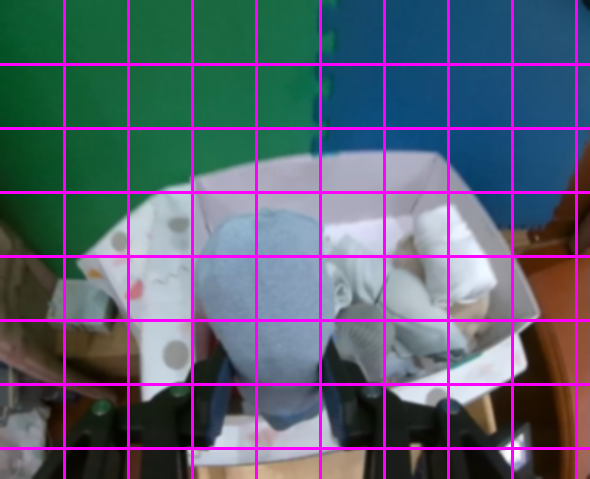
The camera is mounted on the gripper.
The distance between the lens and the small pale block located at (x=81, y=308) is 465 mm.
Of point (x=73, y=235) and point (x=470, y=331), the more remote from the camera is point (x=73, y=235).
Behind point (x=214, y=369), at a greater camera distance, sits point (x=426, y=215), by 159 mm.
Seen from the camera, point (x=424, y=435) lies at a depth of 60 mm.
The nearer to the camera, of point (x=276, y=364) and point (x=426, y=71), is point (x=276, y=364).
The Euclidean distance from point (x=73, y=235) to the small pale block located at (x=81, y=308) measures 177 mm.
